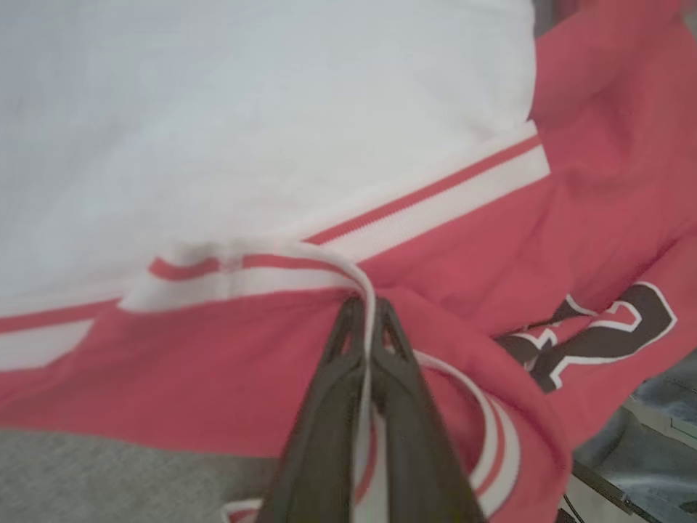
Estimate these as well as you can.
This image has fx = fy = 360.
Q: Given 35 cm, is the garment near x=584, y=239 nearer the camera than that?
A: Yes.
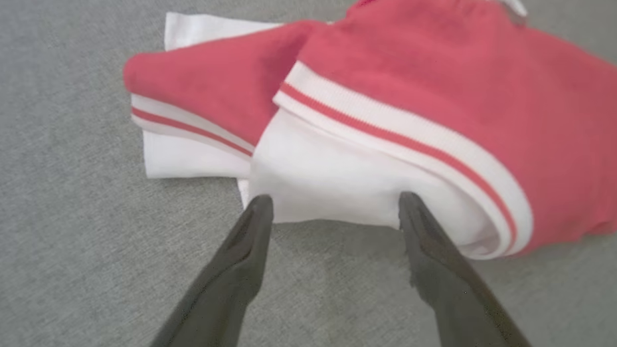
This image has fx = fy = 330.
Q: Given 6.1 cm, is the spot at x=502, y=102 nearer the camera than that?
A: No.
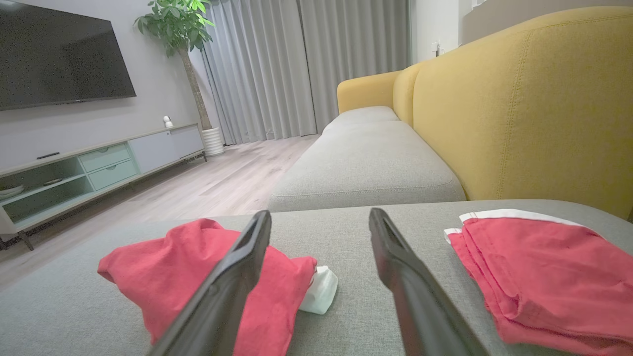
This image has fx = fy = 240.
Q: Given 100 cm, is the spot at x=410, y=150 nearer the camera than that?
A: Yes.
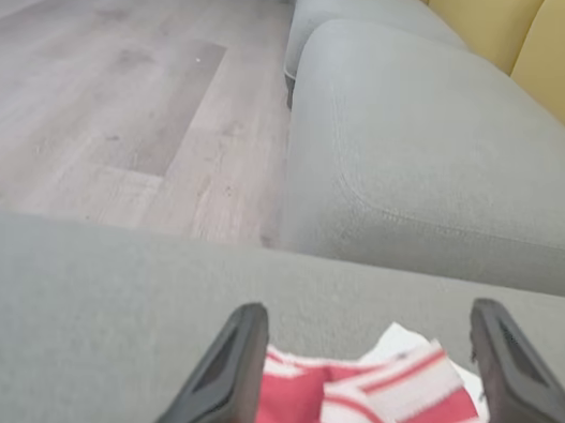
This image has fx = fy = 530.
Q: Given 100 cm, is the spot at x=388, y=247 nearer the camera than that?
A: Yes.
